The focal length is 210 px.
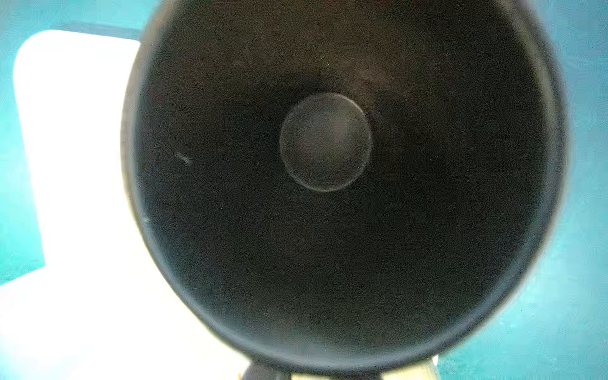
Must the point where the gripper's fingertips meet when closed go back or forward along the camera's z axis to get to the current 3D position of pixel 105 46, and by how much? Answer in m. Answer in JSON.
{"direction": "forward", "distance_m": 0.045}

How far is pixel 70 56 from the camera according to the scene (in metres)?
0.14

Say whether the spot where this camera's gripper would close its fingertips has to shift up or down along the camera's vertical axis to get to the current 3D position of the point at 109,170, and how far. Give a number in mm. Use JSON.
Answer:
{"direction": "up", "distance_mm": 53}

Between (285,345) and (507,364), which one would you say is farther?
(507,364)

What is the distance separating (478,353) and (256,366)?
212mm

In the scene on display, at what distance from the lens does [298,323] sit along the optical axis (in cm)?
5.2

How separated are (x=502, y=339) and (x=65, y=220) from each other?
0.36m

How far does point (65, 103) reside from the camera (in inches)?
5.91

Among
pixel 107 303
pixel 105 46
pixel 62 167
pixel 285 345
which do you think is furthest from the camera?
pixel 107 303

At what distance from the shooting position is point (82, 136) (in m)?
0.15

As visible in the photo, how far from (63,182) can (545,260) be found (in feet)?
1.19

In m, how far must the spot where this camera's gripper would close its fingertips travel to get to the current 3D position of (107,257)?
0.18

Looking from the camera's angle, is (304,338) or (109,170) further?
(109,170)

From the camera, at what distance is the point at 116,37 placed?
0.455 feet

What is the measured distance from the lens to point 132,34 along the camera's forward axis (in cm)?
13.8

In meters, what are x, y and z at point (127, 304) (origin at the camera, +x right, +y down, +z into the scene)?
(-0.153, 0.105, 0.183)

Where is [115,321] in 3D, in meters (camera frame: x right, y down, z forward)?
(-0.167, 0.121, 0.188)

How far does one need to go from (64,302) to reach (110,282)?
0.164 feet

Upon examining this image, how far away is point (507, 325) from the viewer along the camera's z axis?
167 mm

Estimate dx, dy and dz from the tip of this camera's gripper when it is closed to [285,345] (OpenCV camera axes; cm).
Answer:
(-0.3, -1.6, -4.9)

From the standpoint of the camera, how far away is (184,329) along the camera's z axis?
0.604 feet

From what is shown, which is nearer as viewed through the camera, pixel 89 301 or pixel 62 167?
pixel 62 167

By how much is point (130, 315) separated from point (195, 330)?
5.9cm

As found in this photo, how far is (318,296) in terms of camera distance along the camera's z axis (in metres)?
0.06

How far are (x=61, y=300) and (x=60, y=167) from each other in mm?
115

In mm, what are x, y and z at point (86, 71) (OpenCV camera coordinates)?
(-148, -66, 144)

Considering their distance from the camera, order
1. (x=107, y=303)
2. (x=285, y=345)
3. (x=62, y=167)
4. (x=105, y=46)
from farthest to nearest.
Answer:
1. (x=107, y=303)
2. (x=62, y=167)
3. (x=105, y=46)
4. (x=285, y=345)
